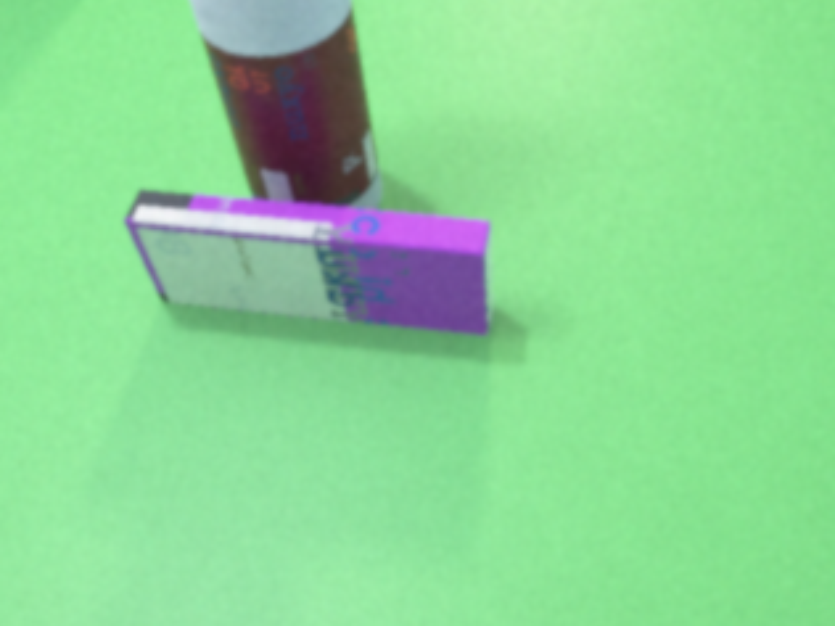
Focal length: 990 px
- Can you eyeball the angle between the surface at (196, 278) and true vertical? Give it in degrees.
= 0
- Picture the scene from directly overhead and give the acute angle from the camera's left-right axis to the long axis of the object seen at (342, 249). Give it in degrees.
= 11
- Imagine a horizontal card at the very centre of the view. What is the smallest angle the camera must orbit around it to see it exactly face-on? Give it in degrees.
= 36
